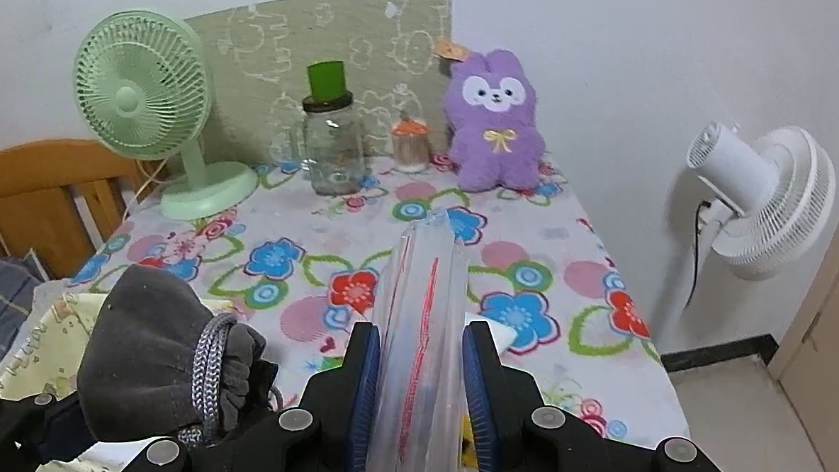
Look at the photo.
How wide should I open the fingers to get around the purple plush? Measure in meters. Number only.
0.120
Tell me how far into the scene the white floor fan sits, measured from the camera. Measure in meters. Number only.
0.536
